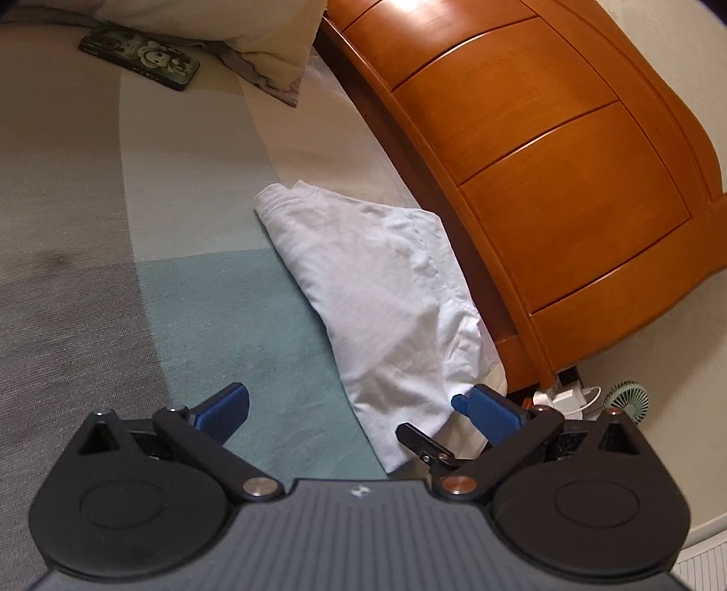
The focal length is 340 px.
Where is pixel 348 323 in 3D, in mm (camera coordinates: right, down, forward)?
(-9, 14, 283)

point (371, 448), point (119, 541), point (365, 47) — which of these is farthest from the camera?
point (365, 47)

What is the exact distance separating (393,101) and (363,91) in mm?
92

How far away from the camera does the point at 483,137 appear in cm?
52.7

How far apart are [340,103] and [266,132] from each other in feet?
0.910

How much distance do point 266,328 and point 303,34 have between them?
437 millimetres

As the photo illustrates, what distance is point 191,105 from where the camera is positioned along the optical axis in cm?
28.9

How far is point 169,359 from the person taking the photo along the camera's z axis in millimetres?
189

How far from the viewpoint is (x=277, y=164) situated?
0.350 meters

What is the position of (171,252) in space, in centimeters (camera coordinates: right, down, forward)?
(-13.7, -3.9, 21.7)

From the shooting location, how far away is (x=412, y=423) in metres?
0.294

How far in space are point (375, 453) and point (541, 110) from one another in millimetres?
605

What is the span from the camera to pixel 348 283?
1.000 feet

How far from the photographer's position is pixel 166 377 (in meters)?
0.182

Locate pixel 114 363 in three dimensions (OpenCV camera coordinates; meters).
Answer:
(-0.145, 0.033, 0.160)

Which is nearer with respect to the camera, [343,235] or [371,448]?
[371,448]

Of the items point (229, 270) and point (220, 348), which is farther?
point (229, 270)

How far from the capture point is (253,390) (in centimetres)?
22.2

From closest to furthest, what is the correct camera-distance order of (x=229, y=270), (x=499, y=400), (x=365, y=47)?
(x=499, y=400) < (x=229, y=270) < (x=365, y=47)

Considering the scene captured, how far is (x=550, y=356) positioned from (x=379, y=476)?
1.315 ft

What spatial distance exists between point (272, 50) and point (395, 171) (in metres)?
0.314

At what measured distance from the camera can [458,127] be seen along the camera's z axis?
548 millimetres

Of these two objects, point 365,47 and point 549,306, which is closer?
point 549,306
